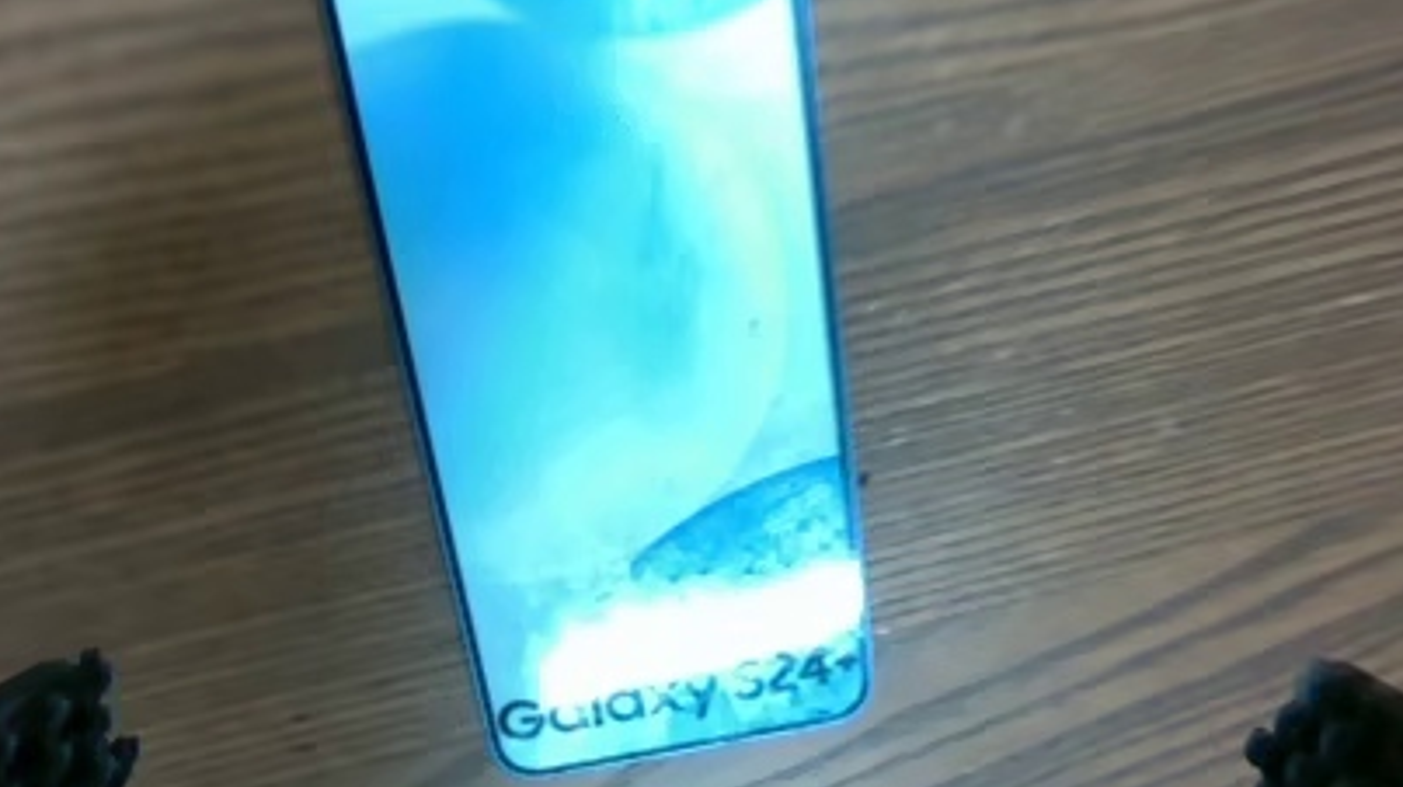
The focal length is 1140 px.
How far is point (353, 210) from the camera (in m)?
0.19
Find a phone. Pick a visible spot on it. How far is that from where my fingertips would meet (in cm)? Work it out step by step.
Where the fingertips would meet: at (643, 727), depth ≈ 9.5 cm
Phone: at (569, 33), depth ≈ 18.0 cm
Forward = object depth − fingertip depth = 18.0 − 9.5 = 8.5 cm
Right of the fingertips ≈ -1.3 cm
Down from the fingertips ≈ -8.0 cm
Distance = √(forward² + right² + down²) = √(8.5² + (-1.3)² + (-8.0)²) = 11.7 cm
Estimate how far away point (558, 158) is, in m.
0.18
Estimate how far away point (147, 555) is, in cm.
20.7
